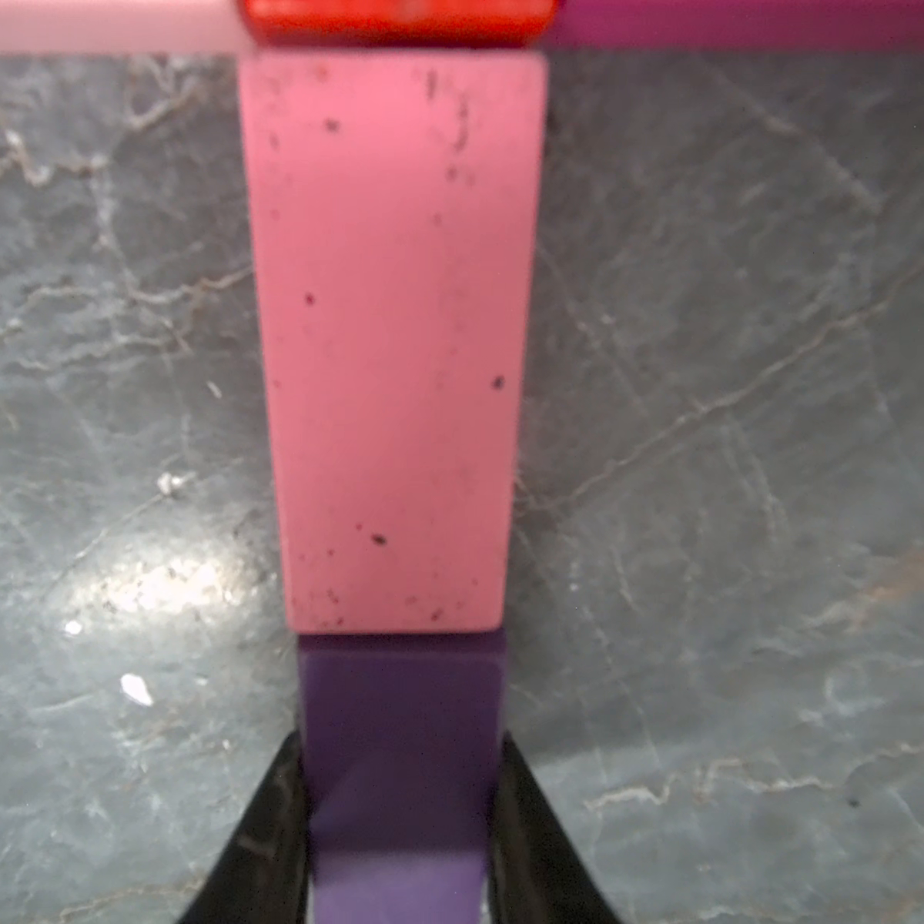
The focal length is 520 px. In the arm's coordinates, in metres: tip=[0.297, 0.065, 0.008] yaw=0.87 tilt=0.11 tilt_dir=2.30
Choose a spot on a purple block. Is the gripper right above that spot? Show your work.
Purple block: at (403, 698)
Spot straight below the gripper: (407, 759)
Offset right in the image ≈ -0.001 m
Offset up in the image ≈ 0.028 m
Image right, in the arm's axes = (cos(yaw), sin(yaw)) = (cos(0.87), sin(0.87)) = (0.645, 0.764)
Image up, in the arm's axes = (-sin(yaw), cos(yaw)) = (-0.764, 0.645)
Move = offset right × image right + offset up × image up = -0.001 × (0.645, 0.764) + 0.028 × (-0.764, 0.645) = (-0.022, 0.017) m
New position = tip + move = (0.297, 0.065) + (-0.022, 0.017) = (0.275, 0.082) m
Length of the move = √((-0.022)² + 0.017²) = 0.028 m
Lined up (within 0.02 m)? 0.028 ≥ 0.02, so no
